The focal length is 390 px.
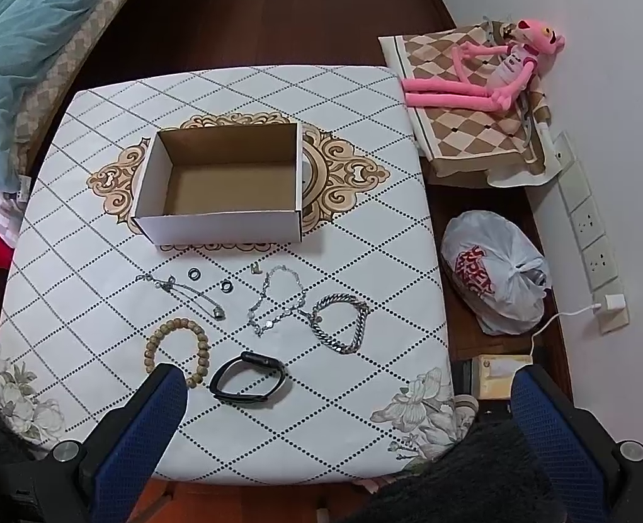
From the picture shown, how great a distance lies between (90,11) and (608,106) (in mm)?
1170

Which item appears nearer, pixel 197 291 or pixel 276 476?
pixel 276 476

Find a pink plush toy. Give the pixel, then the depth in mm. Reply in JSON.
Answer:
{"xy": [512, 67], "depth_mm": 741}

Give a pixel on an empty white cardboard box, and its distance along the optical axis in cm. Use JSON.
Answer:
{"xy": [226, 184], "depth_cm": 47.5}

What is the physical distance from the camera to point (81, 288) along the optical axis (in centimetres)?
41.8

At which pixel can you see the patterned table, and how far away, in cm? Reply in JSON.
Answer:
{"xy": [364, 396], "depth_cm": 37.9}

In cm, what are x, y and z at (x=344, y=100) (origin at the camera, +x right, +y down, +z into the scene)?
(3.2, -23.8, 54.0)

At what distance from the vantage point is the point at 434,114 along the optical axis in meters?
0.841

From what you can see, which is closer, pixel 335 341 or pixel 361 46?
pixel 335 341

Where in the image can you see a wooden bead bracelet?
[179, 342]

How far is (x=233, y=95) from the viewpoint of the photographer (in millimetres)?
542

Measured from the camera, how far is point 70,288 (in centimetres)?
41.7

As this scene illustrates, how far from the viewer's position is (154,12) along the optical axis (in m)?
1.390

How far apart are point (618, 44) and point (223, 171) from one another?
2.404 feet

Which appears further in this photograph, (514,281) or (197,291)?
(514,281)

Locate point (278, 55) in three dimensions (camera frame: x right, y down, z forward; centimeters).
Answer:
(-16.5, -72.8, 124.1)

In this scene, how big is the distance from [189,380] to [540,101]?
2.989 feet

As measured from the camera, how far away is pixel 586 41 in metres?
0.567

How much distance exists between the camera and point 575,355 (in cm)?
71.5

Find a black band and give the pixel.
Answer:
[249,378]

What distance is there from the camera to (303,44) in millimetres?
1270

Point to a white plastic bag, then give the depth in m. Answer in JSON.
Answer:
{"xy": [494, 273], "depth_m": 0.721}

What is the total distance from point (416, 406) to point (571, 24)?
0.833m
